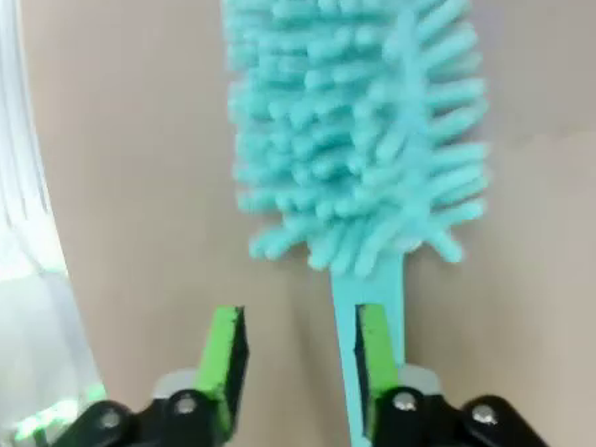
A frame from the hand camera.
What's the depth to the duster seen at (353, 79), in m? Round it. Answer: 0.21 m
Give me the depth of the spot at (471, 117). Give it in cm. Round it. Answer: 21 cm
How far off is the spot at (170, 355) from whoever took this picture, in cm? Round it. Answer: 26 cm
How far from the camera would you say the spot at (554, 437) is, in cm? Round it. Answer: 21 cm
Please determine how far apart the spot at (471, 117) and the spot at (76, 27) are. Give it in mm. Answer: 241 mm
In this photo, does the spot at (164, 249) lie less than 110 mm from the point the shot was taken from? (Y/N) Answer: N
